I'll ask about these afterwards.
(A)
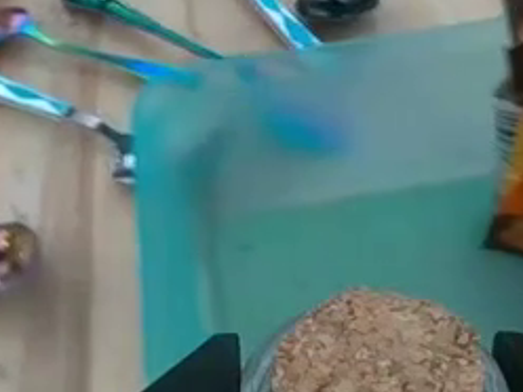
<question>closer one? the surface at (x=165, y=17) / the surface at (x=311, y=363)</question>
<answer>the surface at (x=311, y=363)</answer>
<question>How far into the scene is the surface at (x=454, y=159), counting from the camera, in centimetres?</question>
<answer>about 26.1 centimeters</answer>
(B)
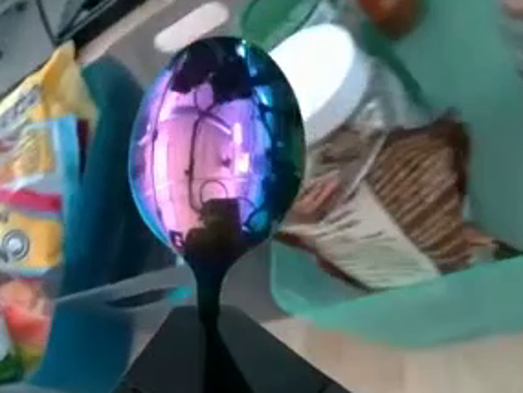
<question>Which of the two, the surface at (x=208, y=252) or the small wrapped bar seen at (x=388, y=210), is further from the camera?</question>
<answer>the small wrapped bar seen at (x=388, y=210)</answer>
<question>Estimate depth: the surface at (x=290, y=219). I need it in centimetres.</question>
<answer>about 19.4 centimeters</answer>
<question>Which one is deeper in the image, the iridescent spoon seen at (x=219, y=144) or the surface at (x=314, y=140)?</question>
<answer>the surface at (x=314, y=140)</answer>
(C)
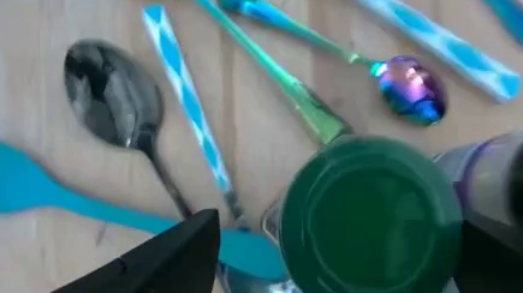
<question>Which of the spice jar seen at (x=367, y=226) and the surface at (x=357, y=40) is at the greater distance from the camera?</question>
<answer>the surface at (x=357, y=40)</answer>
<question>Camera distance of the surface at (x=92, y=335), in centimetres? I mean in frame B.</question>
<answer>about 33.8 centimeters</answer>
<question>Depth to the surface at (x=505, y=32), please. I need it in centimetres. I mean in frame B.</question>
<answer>about 25.3 centimeters</answer>
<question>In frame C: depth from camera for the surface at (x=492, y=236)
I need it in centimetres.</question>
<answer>about 7.9 centimeters</answer>
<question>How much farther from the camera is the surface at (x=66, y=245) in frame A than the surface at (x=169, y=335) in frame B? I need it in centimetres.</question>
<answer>17.3 centimeters</answer>
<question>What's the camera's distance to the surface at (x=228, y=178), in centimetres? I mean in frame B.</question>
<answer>about 10.0 centimeters</answer>
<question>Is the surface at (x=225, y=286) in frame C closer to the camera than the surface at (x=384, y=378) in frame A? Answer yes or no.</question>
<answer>no</answer>
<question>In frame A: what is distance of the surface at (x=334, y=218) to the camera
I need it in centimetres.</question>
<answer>about 25.8 centimeters</answer>
